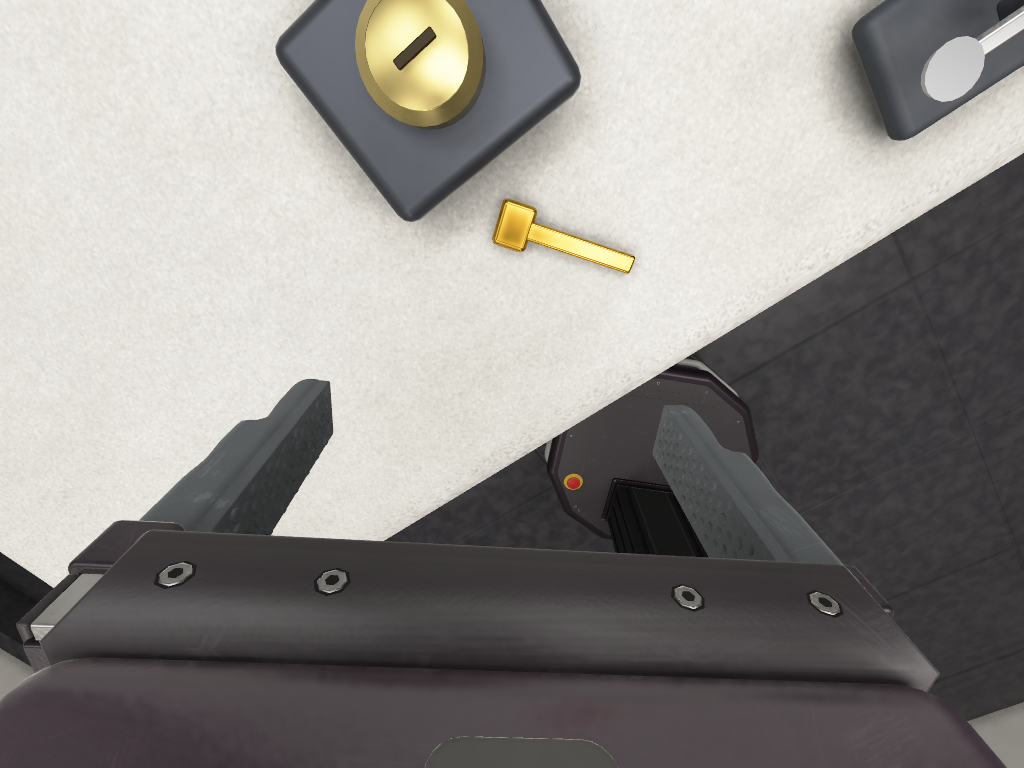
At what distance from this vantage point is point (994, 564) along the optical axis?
64.77 inches

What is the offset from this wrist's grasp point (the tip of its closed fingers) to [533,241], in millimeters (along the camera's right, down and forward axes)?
(22, -129, 233)

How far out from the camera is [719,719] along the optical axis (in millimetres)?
53

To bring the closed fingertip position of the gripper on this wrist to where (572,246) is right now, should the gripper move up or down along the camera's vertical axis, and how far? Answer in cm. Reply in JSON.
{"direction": "up", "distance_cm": 12.5}

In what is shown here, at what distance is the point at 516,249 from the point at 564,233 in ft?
0.136

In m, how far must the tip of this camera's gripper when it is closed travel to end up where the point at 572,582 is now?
0.096

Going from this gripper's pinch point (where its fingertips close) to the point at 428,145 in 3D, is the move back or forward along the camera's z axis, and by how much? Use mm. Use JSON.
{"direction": "forward", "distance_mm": 165}

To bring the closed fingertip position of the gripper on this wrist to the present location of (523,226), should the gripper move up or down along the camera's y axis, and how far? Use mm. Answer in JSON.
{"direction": "up", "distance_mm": 140}

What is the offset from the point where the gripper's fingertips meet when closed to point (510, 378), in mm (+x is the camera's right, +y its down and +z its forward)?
(3, -17, 293)

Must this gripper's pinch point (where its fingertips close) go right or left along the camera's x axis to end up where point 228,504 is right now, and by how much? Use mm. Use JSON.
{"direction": "left", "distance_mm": 53}

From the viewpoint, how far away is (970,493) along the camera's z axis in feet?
5.009

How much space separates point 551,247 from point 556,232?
13 mm

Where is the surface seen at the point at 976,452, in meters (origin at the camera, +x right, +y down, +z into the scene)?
(1.418, 0.209, 1.465)

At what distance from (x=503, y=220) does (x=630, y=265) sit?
112 millimetres

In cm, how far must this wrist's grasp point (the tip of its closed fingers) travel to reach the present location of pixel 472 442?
32.7

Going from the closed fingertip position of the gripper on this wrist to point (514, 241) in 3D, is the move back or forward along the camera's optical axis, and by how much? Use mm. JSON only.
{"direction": "forward", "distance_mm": 231}

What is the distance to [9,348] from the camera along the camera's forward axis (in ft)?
1.475

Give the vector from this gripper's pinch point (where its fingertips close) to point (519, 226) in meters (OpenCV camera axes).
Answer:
(0.011, -0.140, 0.226)

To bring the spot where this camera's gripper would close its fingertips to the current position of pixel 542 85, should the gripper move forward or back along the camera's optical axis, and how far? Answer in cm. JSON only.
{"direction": "forward", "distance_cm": 15.0}

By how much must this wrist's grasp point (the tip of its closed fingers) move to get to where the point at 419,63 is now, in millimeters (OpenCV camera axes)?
(-49, -196, 113)
